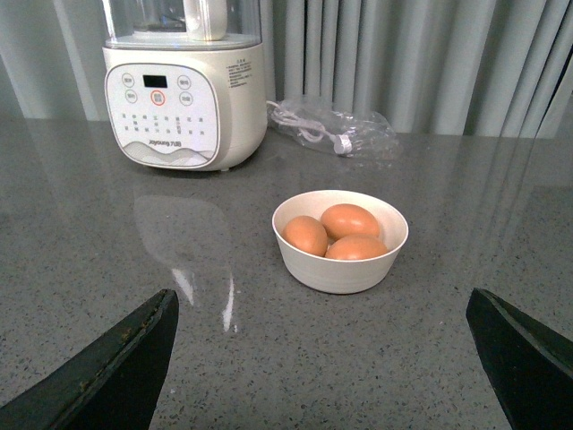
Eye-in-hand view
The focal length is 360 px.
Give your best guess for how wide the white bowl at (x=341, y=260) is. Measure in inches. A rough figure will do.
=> Roughly 4 inches.
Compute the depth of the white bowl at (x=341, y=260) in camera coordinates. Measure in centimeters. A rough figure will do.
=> Depth: 27 centimeters.
